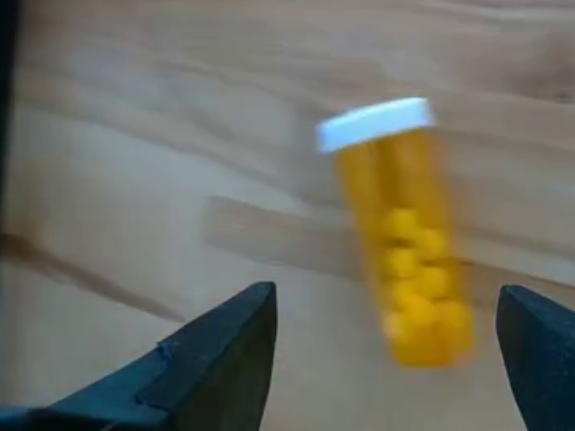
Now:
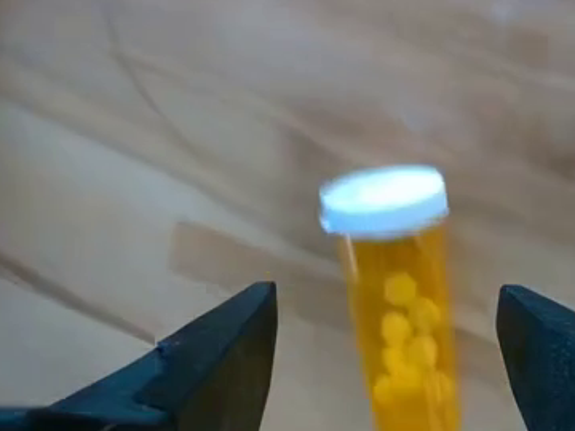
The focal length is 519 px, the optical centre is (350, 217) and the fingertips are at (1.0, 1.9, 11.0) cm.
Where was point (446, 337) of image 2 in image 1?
[451, 265]
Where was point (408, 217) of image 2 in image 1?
[394, 124]
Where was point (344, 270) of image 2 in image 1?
[351, 215]
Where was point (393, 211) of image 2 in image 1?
[380, 115]
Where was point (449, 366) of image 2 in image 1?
[456, 293]
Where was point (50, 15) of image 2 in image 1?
[104, 40]
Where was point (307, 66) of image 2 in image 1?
[309, 43]
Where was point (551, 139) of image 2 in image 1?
[517, 65]
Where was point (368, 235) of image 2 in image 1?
[360, 145]
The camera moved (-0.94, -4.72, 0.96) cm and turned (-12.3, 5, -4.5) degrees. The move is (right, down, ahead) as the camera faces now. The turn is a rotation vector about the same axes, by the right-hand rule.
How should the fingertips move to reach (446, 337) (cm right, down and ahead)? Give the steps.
Same point in image 1: (451, 265)
Lens distortion: small
Corrected for the turn = (451, 265) rotated by (12.3, -5, 4.5) degrees = (405, 159)
Shift in y = 159 - 337 = -178 px
Pixels from centre = 159 - 217 = -58 px
Depth = (focal length * move down - pixels from centre * move ahead) / shift = (519 * (-4.72) - (-58) * 0.96) / (-178) = (-2449.68 - (-55.68)) / (-178) = -2394 / (-178) = 13.4 cm
Right of the camera = (x - centre x) * depth / focal length = (446 - 350) * 13.4 / 519 = 2.5 cm
Down from the camera = (y - centre y) * depth / focal length = (337 - 217) * 13.4 / 519 = 3.1 cm
From the fingertips = (right, down, depth) - fingertips = (2.5, 3.1, 13.4) - (1.0, 1.9, 11.0) = (1.5, 1.2, 2.4) cm
Between the fingers? no
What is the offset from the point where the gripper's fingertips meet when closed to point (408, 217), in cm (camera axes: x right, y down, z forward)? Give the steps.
Same point in image 1: (394, 124)
Lens distortion: small
Corrected for the turn = (394, 124) rotated by (12.3, -5, 4.5) degrees = (362, 5)
Shift in y = 5 - 217 = -212 px
Pixels from centre = 5 - 217 = -212 px
Depth = (focal length * move down - pixels from centre * move ahead) / shift = (519 * (-4.72) - (-212) * 0.96) / (-212) = (-2449.68 - (-203.52)) / (-212) = -2246.16 / (-212) = 10.6 cm
Right of the camera = (x - centre x) * depth / focal length = (408 - 350) * 10.6 / 519 = 1.2 cm
Down from the camera = (y - centre y) * depth / focal length = (217 - 217) * 10.6 / 519 = 0.0 cm
From the fingertips = (right, down, depth) - fingertips = (1.2, 0.0, 10.6) - (1.0, 1.9, 11.0) = (0.2, -1.9, -0.4) cm
Between the fingers? no
